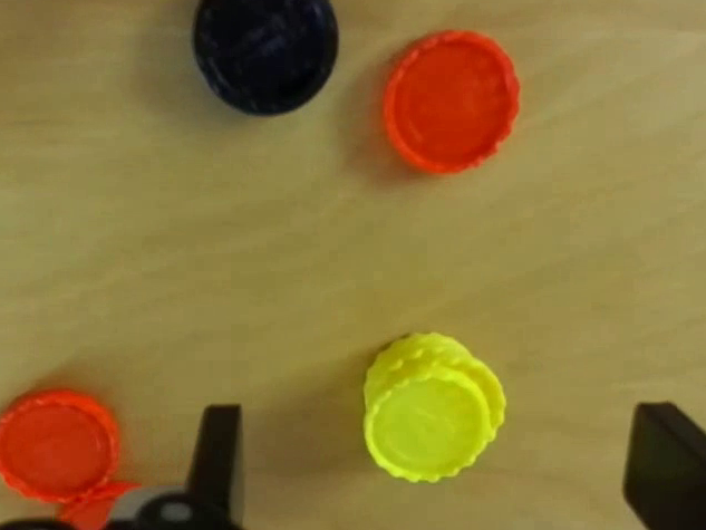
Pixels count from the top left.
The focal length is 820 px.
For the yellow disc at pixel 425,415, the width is 3.2 cm.
